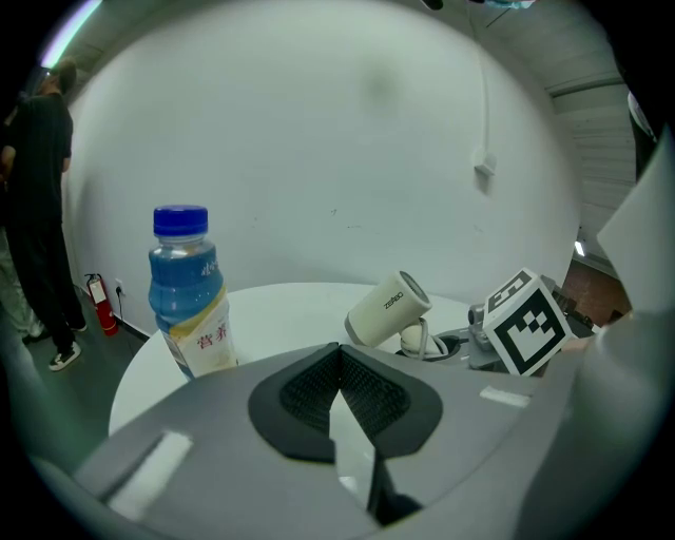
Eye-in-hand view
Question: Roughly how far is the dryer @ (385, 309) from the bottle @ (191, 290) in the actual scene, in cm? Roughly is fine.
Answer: 19 cm or so.

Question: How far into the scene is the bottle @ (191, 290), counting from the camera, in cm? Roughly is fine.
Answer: Approximately 9 cm.

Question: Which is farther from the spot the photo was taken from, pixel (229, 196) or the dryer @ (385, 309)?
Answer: Pixel (229, 196) is the farther one.

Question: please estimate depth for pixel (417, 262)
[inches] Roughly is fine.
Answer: About 22 in from the camera.

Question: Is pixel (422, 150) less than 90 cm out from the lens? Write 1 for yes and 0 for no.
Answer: 1

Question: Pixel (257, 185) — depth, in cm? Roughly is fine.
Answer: That's 43 cm.

